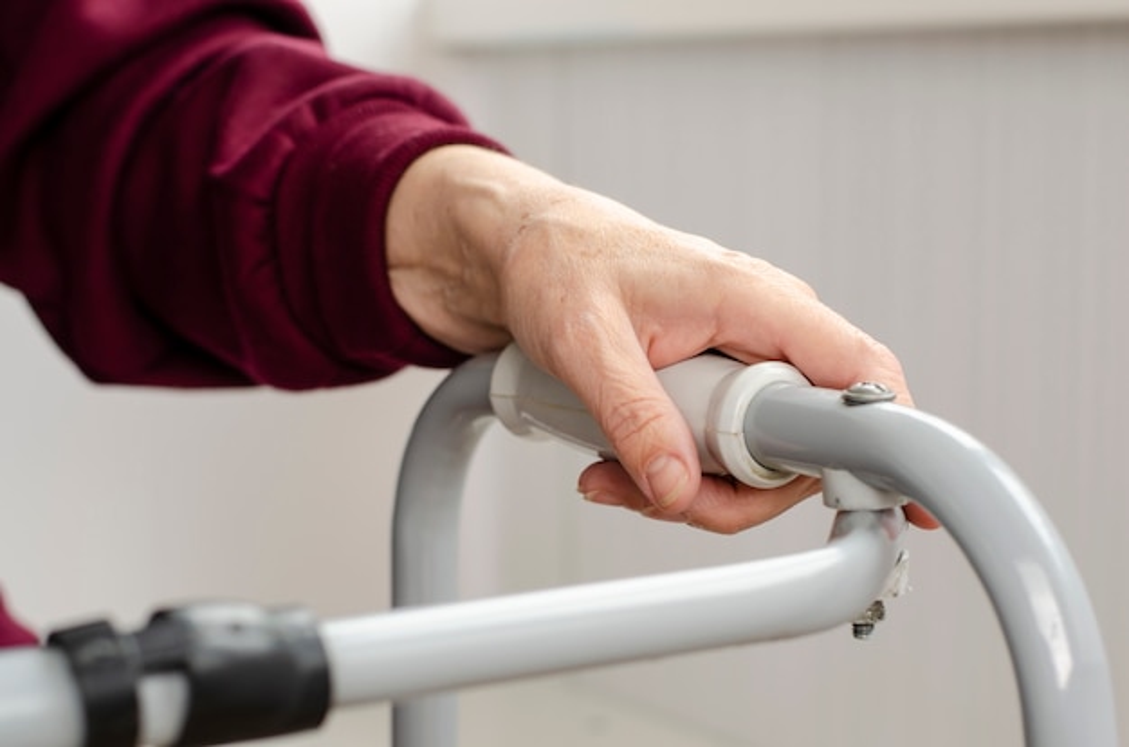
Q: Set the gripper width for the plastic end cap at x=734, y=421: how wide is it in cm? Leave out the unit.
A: 3.7
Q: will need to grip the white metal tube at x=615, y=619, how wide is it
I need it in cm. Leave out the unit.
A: 2.1
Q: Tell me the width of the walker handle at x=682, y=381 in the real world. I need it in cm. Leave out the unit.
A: 3.3
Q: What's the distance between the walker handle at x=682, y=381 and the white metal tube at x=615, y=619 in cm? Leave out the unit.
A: 17.6
